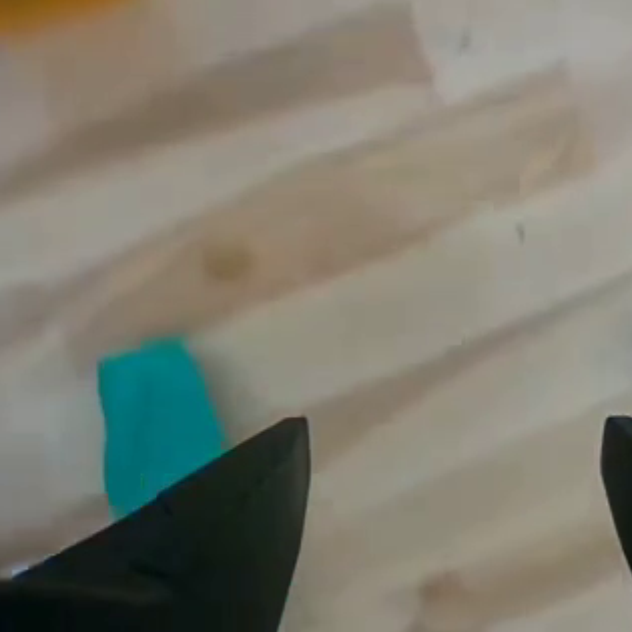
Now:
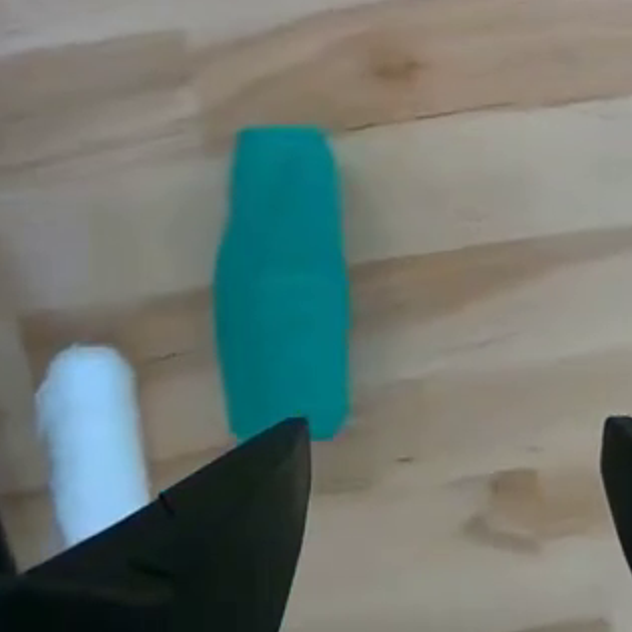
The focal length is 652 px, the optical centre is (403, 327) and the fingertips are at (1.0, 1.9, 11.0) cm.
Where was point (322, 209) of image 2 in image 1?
[188, 410]
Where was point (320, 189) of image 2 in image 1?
[184, 391]
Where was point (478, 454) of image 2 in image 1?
[401, 567]
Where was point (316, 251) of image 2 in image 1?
[191, 447]
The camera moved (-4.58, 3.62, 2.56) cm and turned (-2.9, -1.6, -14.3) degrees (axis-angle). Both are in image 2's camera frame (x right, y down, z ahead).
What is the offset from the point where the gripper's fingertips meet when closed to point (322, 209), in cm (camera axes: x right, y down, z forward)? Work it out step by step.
Same point in image 1: (188, 410)
Lens distortion: small
Corrected for the turn = (188, 410) rotated by (2.9, 1.6, 14.3) degrees = (199, 324)
Shift in x = 199 - 322 = -123 px
Pixels from centre = 199 - 403 = -204 px
Depth = (focal length × move right - pixels from centre × move ahead) / shift = (652 × (-4.58) - (-204) × 2.56) / (-123) = (-2986.16 - (-522.24)) / (-123) = -2463.92 / (-123) = 20.0 cm
Right of the camera = (x - centre x) × depth / focal length = (322 - 403) × 20.0 / 652 = -2.5 cm
Down from the camera = (y - centre y) × depth / focal length = (209 - 327) × 20.0 / 652 = -3.6 cm
Offset = (right, down, depth) - fingertips = (-2.5, -3.6, 20.0) - (1.0, 1.9, 11.0) = (-3.5, -5.5, 9.0) cm
Would the fingertips close on that exact spot? no
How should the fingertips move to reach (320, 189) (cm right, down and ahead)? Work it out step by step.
Same point in image 1: (184, 391)
Lens distortion: small
Corrected for the turn = (184, 391) rotated by (2.9, 1.6, 14.3) degrees = (199, 305)
Shift in x = 199 - 320 = -121 px
Pixels from centre = 199 - 403 = -204 px
Depth = (focal length × move right - pixels from centre × move ahead) / shift = (652 × (-4.58) - (-204) × 2.56) / (-121) = (-2986.16 - (-522.24)) / (-121) = -2463.92 / (-121) = 20.4 cm
Right of the camera = (x - centre x) × depth / focal length = (320 - 403) × 20.4 / 652 = -2.6 cm
Down from the camera = (y - centre y) × depth / focal length = (189 - 327) × 20.4 / 652 = -4.3 cm
Offset = (right, down, depth) - fingertips = (-2.6, -4.3, 20.4) - (1.0, 1.9, 11.0) = (-3.6, -6.2, 9.4) cm
Would the fingertips close on that exact spot? no
